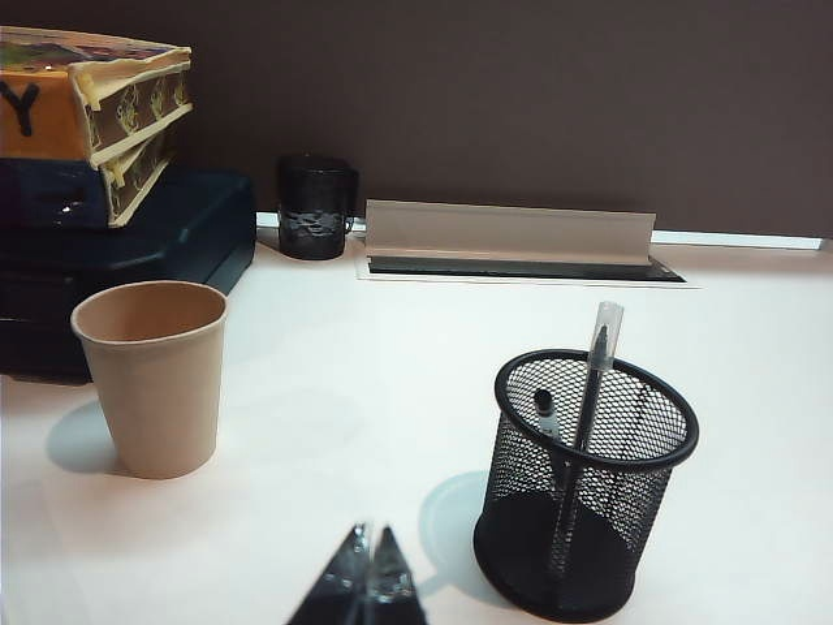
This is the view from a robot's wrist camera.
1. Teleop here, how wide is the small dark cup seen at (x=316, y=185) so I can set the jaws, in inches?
3.2 in
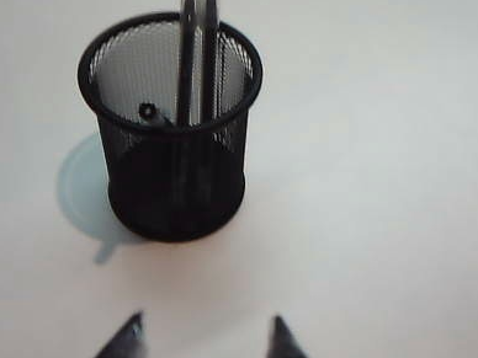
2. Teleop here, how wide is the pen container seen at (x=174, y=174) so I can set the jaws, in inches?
3.0 in
